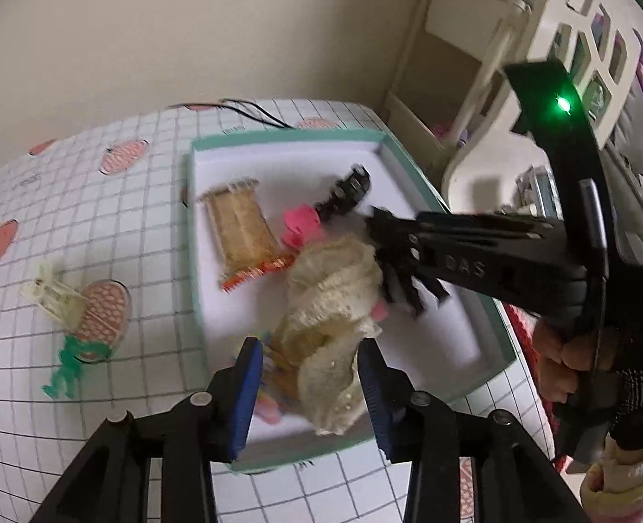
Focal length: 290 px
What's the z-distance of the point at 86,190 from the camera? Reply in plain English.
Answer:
I'd say 9.1 inches.
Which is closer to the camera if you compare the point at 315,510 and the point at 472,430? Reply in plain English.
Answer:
the point at 472,430
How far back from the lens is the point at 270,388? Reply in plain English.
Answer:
6.5 inches, roughly.
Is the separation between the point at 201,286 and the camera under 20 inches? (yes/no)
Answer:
yes
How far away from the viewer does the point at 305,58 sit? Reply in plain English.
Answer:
Around 15.9 inches.
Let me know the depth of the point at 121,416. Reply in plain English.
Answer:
I'd say 2.3 inches.
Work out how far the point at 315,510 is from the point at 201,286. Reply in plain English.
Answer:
7.2 inches
